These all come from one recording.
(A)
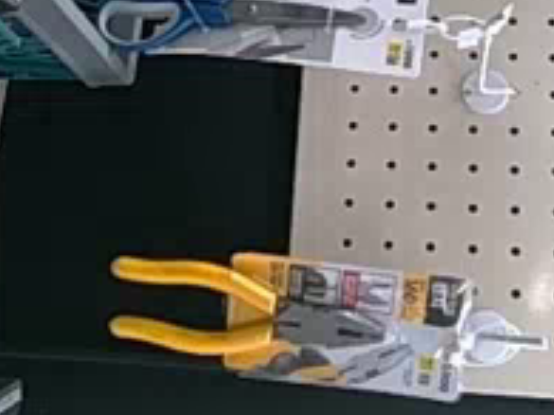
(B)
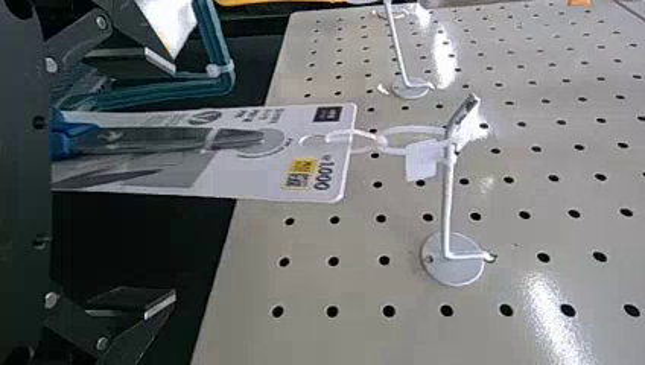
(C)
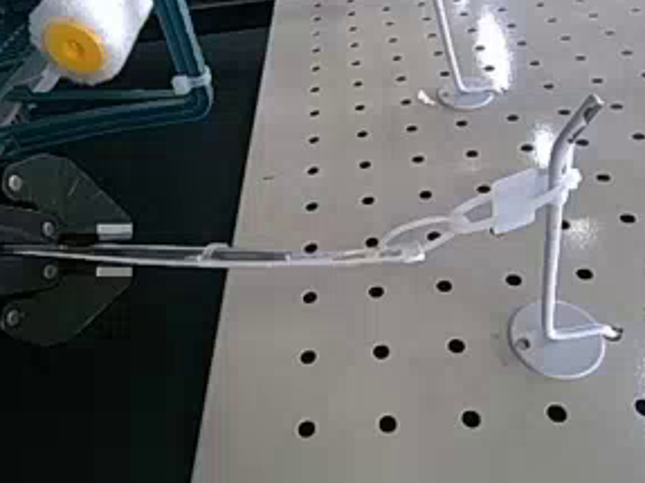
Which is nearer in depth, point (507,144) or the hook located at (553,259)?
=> The hook located at (553,259)
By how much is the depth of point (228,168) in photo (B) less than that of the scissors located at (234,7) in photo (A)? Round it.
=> 26 cm
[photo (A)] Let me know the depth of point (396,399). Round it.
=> 44 cm
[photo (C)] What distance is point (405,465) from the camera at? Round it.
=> 16 cm
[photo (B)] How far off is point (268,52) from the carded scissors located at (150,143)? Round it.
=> 35 cm
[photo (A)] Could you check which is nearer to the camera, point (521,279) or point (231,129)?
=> Point (521,279)
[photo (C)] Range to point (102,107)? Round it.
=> 26 cm
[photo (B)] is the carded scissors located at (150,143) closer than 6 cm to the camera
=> No
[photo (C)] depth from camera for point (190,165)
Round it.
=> 34 cm
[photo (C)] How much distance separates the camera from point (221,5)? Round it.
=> 54 cm
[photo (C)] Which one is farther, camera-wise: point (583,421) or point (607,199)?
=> Point (607,199)
